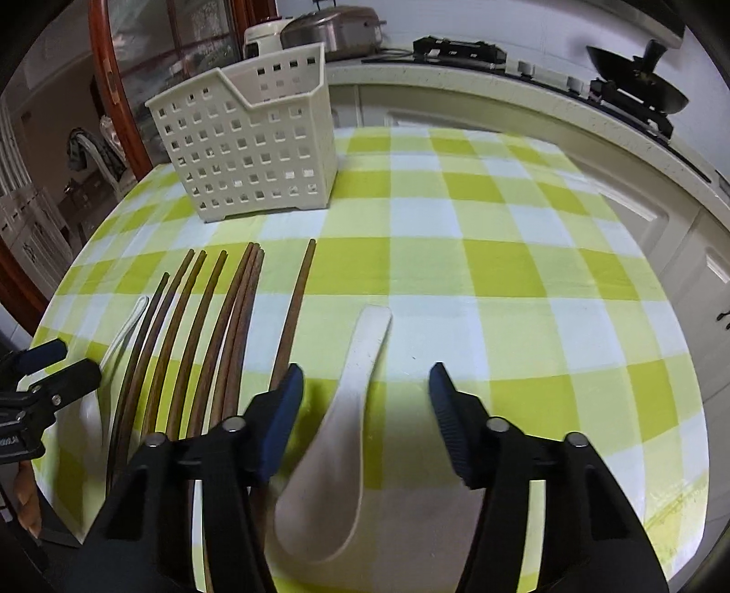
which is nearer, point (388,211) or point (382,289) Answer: Point (382,289)
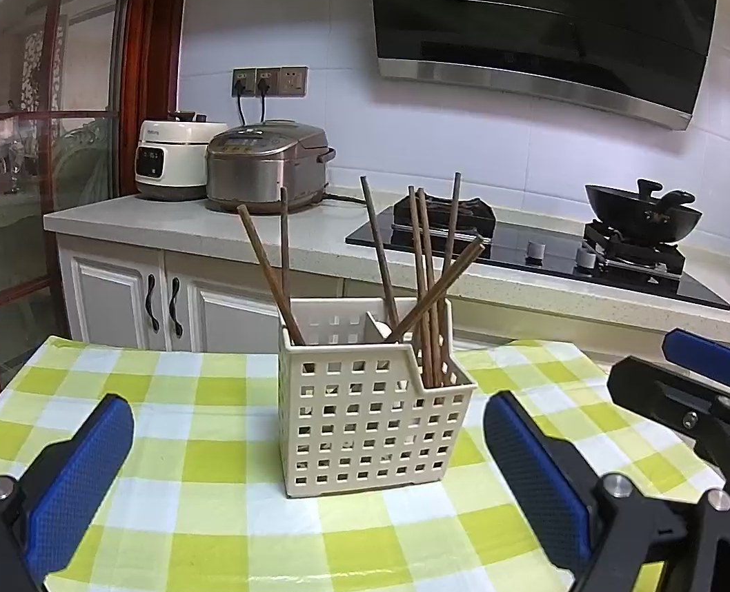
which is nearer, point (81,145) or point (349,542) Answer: Point (349,542)
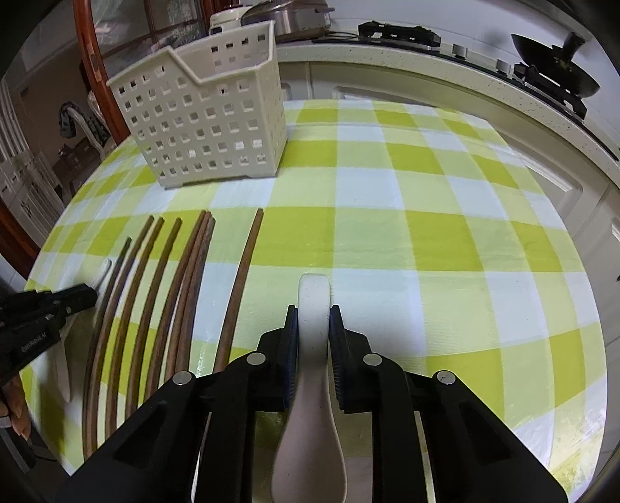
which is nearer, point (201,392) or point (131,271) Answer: Point (201,392)
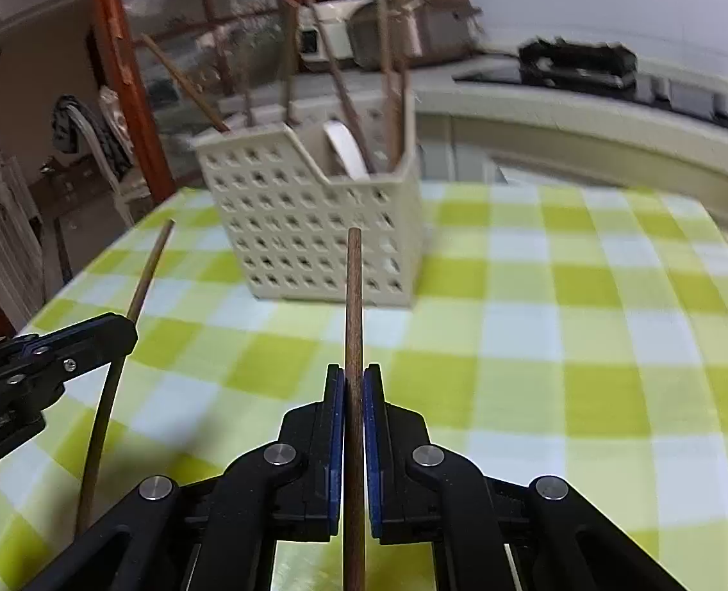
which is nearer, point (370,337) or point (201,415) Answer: Point (201,415)
